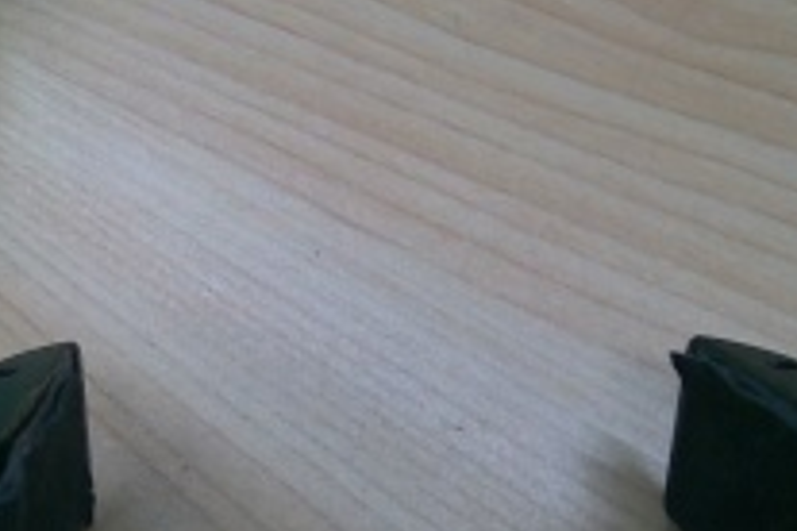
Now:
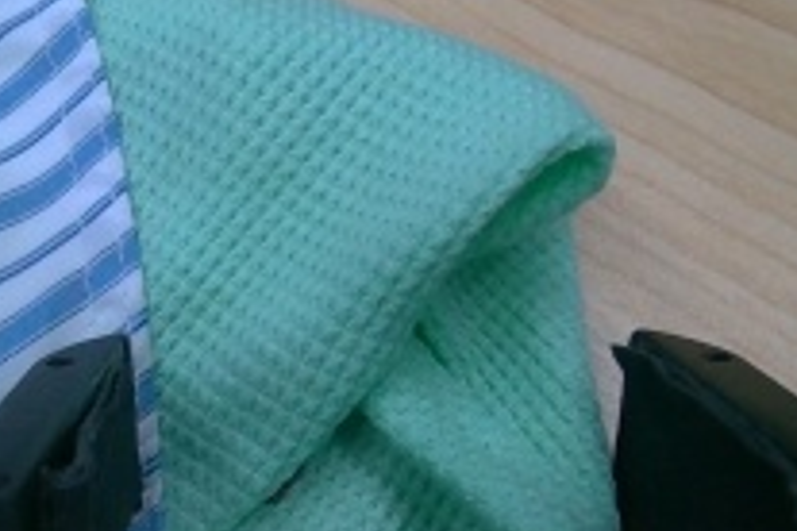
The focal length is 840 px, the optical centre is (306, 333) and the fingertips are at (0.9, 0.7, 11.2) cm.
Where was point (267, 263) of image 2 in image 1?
out of view
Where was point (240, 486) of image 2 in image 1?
out of view
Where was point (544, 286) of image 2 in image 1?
out of view
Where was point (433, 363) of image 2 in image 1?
out of view
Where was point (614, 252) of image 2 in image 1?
[16, 15]
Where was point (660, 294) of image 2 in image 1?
[47, 39]
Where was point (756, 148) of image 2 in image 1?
out of view
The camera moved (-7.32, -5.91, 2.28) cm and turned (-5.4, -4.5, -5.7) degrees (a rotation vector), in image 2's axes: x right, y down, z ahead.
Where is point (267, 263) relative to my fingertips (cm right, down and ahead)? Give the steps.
Match in image 1: out of view, so can't triangulate
Depth by eye ≈ 9.2 cm
Right of the camera = (x - centre x) * depth / focal length = (267 - 306) * 9.2 / 840 = -0.4 cm
Down from the camera = (y - centre y) * depth / focal length = (263 - 333) * 9.2 / 840 = -0.8 cm
From the fingertips = (right, down, depth) - fingertips = (-0.4, -0.8, 9.2) - (0.9, 0.7, 11.2) = (-1.3, -1.5, -2.0) cm
Between the fingers? no
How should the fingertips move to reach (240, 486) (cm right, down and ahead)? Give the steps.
Match in image 1: out of view, so can't triangulate
Depth by eye ≈ 8.8 cm
Right of the camera = (x - centre x) * depth / focal length = (240 - 306) * 8.8 / 840 = -0.7 cm
Down from the camera = (y - centre y) * depth / focal length = (486 - 333) * 8.8 / 840 = 1.6 cm
From the fingertips = (right, down, depth) - fingertips = (-0.7, 1.6, 8.8) - (0.9, 0.7, 11.2) = (-1.6, 0.9, -2.4) cm
Between the fingers? maybe
